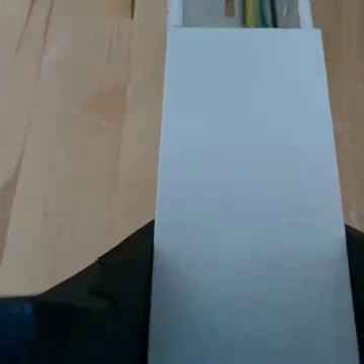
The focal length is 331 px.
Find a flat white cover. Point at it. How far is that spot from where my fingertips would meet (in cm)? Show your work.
Where the fingertips would meet: pixel (248, 238), depth ≈ 10.9 cm
Flat white cover: pixel (249, 182), depth ≈ 8.4 cm
Ahead = object depth - fingertip depth = 8.4 - 10.9 = -2.5 cm
Right of the fingertips ≈ -0.2 cm
Down from the fingertips ≈ -1.8 cm
Total distance = √(ahead² + right² + down²) = √((-2.5)² + (-0.2)² + (-1.8)²) = 3.1 cm
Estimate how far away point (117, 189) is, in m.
0.14
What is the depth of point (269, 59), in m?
0.10
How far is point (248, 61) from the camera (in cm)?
9.5
